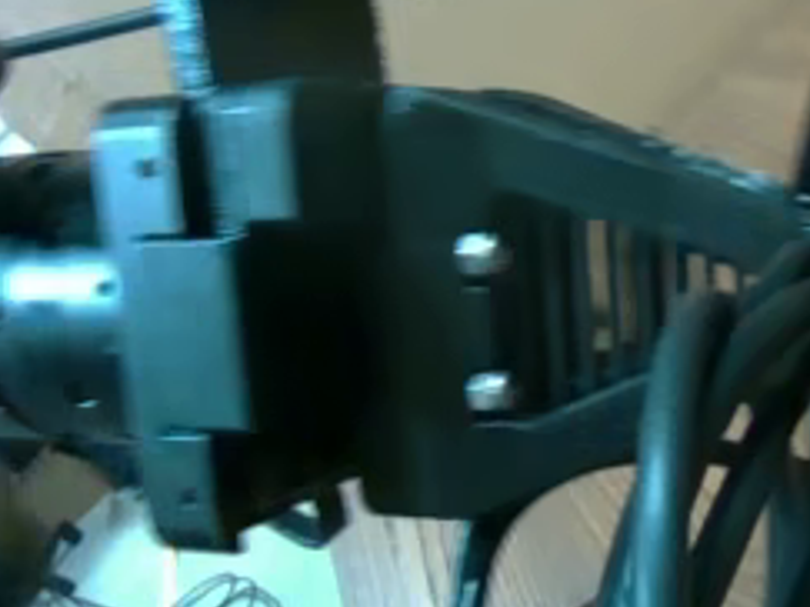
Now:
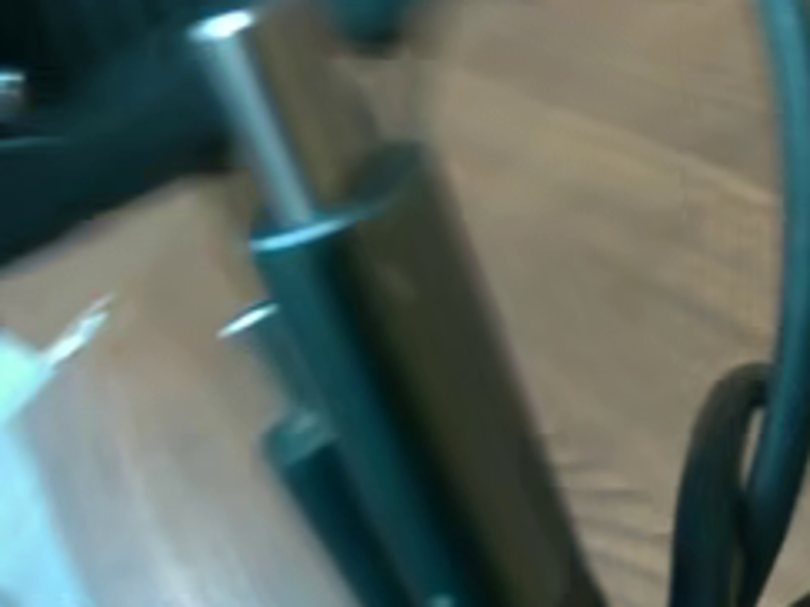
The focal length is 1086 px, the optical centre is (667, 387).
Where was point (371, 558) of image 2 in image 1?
on the gripper
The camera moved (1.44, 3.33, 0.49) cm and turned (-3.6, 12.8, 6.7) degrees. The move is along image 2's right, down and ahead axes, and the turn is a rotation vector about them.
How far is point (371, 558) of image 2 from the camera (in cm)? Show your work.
Same point in image 1: it moves with the camera, so can't triangulate
Estimated depth ≈ 7.6 cm
